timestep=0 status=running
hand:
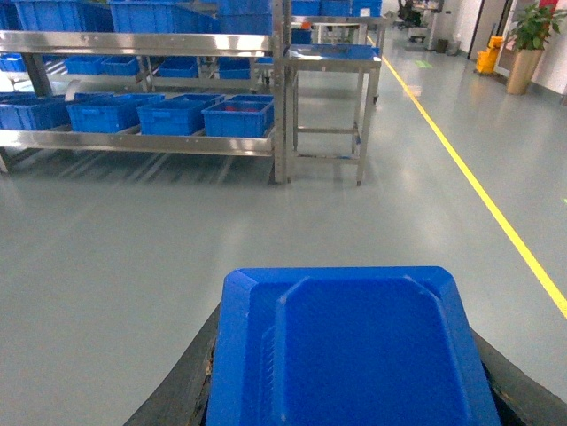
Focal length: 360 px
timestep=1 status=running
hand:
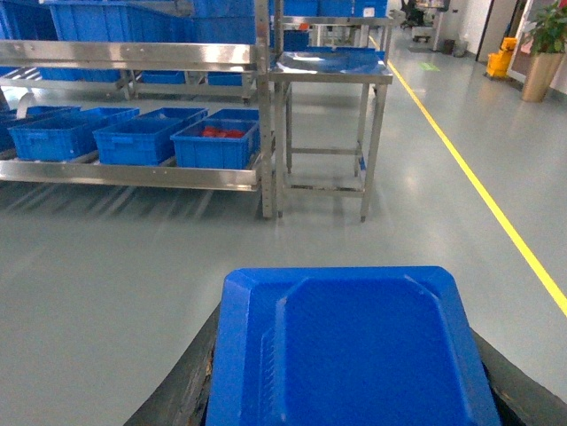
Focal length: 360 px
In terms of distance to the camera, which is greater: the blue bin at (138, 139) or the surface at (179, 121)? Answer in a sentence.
As for the blue bin at (138, 139) and the surface at (179, 121), the farther away is the surface at (179, 121).
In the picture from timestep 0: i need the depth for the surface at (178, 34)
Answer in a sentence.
The photo places the surface at (178, 34) at a depth of 1.79 metres.
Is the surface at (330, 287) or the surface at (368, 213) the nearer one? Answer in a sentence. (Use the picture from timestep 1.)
Between the surface at (330, 287) and the surface at (368, 213), the one that comes first in depth is the surface at (330, 287).
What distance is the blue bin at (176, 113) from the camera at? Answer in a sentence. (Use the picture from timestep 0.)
The blue bin at (176, 113) lies at roughly 2.08 metres from the camera.
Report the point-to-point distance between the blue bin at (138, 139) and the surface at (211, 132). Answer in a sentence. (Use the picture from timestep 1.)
Measured in 3D, the distance from the blue bin at (138, 139) to the surface at (211, 132) is 0.43 metres.
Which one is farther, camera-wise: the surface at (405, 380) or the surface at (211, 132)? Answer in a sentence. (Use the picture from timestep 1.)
Of the surface at (405, 380) and the surface at (211, 132), the one farther from the camera is the surface at (211, 132).
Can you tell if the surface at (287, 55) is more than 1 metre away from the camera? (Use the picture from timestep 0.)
Yes
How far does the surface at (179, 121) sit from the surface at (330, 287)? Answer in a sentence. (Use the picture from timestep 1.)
The vector from the surface at (330, 287) to the surface at (179, 121) has a length of 2.16 metres.
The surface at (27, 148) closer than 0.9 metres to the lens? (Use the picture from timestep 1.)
No
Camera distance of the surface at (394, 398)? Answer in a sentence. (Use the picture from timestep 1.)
The estimated depth of the surface at (394, 398) from the camera is 0.06 metres.
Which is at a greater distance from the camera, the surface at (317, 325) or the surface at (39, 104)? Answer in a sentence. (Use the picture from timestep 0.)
Between the surface at (317, 325) and the surface at (39, 104), the greater distance from the camera belongs to the surface at (39, 104).
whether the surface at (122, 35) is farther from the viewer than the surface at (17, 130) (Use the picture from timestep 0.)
No
